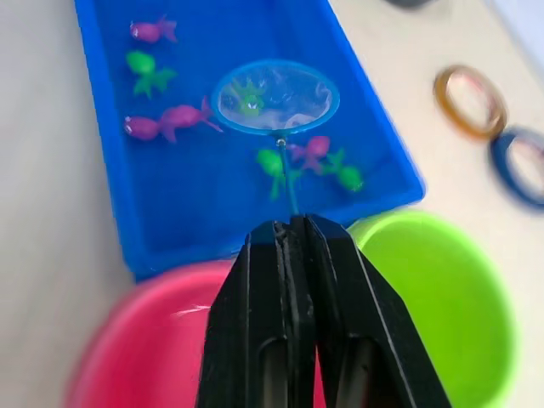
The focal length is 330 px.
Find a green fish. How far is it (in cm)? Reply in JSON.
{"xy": [142, 64], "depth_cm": 26.0}
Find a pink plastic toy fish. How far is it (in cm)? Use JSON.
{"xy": [150, 33], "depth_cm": 27.3}
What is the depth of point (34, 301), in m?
0.193
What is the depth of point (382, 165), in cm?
25.6
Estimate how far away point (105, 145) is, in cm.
20.2
